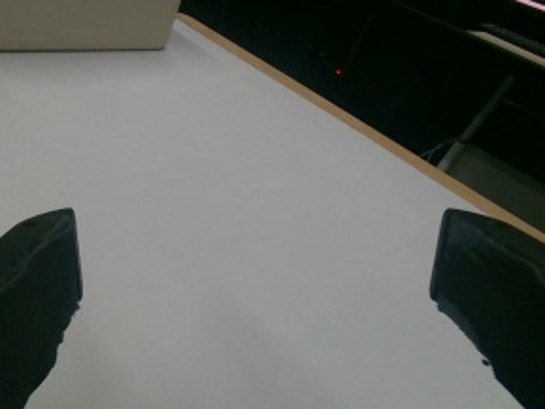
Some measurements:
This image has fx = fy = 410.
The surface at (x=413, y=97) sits 1.72 m from the camera.
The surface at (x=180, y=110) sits 0.36 m from the camera.
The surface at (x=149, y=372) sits 0.16 m from the camera.
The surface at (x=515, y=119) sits 1.57 m from the camera.
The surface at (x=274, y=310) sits 0.22 m from the camera.
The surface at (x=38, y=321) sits 0.07 m from the camera.
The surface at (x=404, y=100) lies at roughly 1.75 m from the camera.
